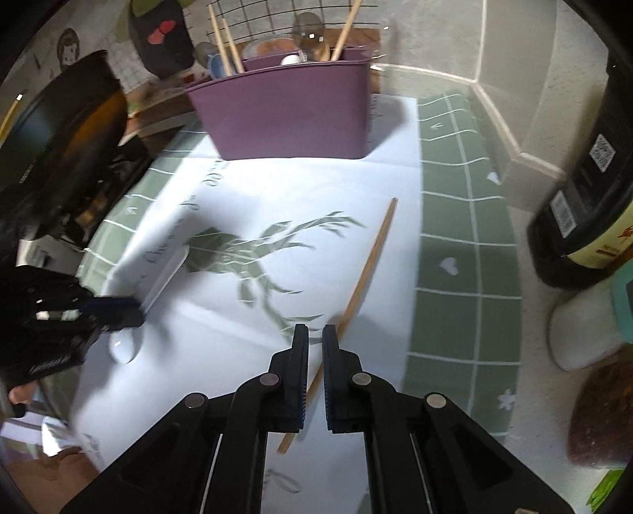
nearest pick (the spot at x=231, y=273, the spot at x=396, y=82) = the spot at x=231, y=273
the spot at x=198, y=414 range from camera = 0.056m
closest to lens, the spot at x=478, y=192 or the spot at x=450, y=346 = the spot at x=450, y=346
depth of the spot at x=392, y=370 = 0.135m
depth to the spot at x=507, y=168 = 0.154m
